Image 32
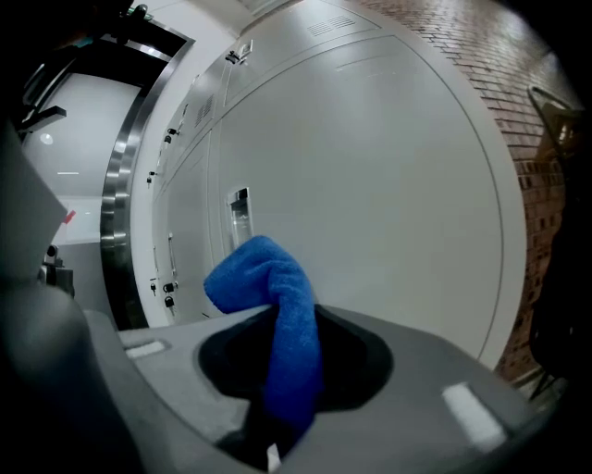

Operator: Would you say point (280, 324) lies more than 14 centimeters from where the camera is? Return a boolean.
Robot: False
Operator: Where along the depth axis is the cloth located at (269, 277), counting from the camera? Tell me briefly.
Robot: About 10.6 centimeters.
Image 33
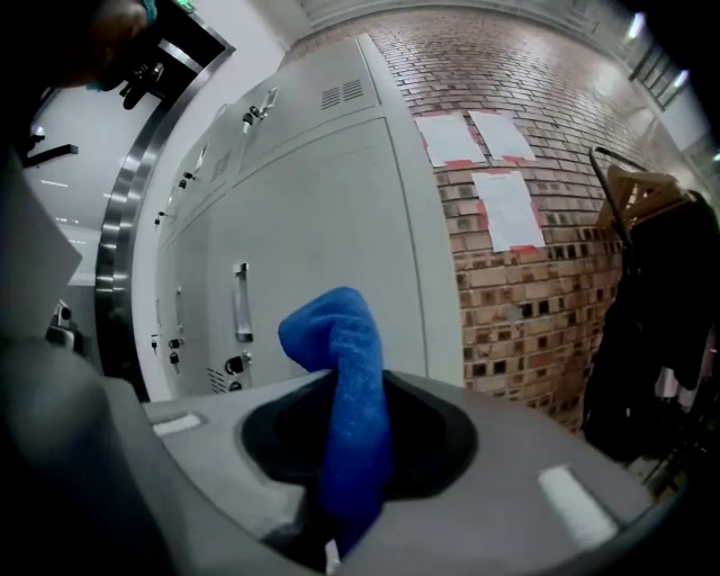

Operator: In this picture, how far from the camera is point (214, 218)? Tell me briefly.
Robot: Estimated at 24.4 centimeters.
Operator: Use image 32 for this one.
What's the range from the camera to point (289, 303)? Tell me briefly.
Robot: Maybe 8.9 centimeters.
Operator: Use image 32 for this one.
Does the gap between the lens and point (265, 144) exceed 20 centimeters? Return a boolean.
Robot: False
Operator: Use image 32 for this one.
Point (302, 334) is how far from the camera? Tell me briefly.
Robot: Approximately 7.9 centimeters.
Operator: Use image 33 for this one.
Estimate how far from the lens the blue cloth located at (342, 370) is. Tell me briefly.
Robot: Depth: 9.1 centimeters.
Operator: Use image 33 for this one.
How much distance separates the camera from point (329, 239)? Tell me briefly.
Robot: That's 16.6 centimeters.
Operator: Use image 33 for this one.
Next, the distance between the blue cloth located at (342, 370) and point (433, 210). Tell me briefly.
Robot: Around 14.3 centimeters, point to point.
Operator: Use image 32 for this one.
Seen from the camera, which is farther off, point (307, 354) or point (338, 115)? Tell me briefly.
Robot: The farther one is point (338, 115).
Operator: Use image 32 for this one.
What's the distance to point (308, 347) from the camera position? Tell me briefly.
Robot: The depth is 7.5 centimeters.
